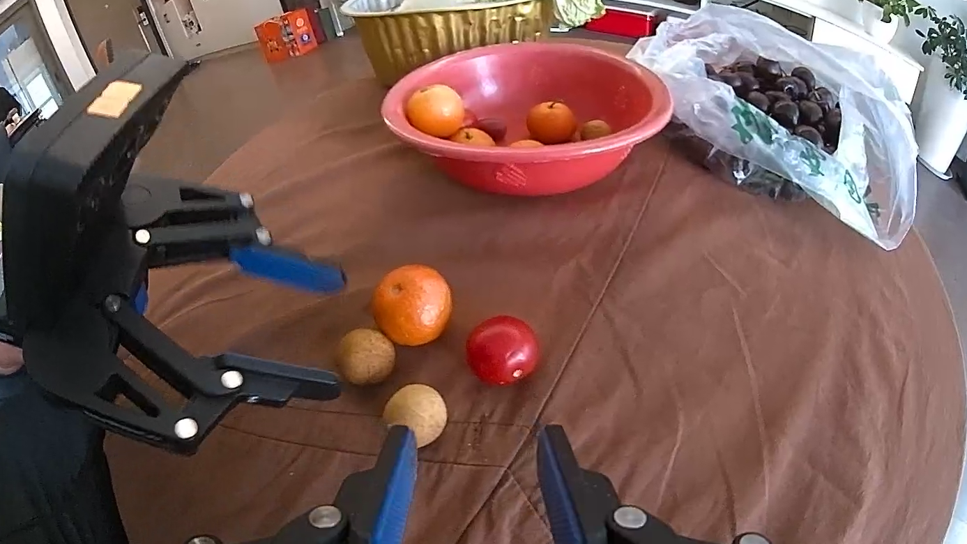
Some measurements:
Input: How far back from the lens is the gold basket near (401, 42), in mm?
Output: Looks like 337mm.
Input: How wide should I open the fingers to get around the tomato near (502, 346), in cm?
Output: I'd put it at 3.1cm.
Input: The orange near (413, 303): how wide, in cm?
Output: Just about 3.8cm.
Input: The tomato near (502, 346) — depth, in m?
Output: The tomato near (502, 346) sits about 0.178m away.
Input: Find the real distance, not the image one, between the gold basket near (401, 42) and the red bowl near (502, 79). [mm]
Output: Straight line: 114mm.
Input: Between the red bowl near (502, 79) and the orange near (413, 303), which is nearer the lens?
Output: Pretty sure it's the orange.
